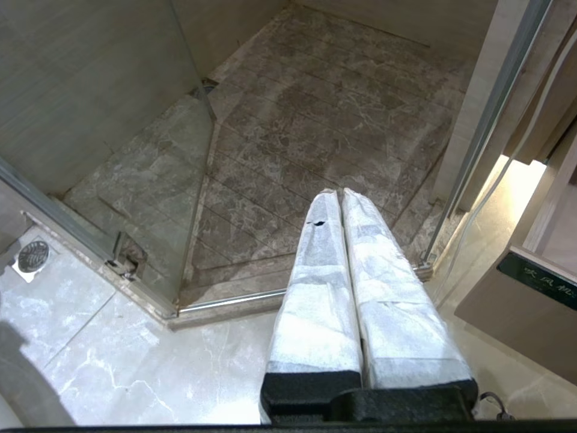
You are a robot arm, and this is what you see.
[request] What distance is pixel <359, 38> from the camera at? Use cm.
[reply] 119.6
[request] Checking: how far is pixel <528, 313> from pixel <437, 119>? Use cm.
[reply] 65.1
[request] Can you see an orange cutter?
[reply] no
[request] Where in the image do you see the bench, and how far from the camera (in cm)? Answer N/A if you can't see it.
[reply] N/A
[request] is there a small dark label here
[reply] yes
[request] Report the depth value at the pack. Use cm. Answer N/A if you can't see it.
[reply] N/A
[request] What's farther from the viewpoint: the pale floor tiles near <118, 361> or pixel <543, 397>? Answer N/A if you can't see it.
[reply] pale floor tiles near <118, 361>
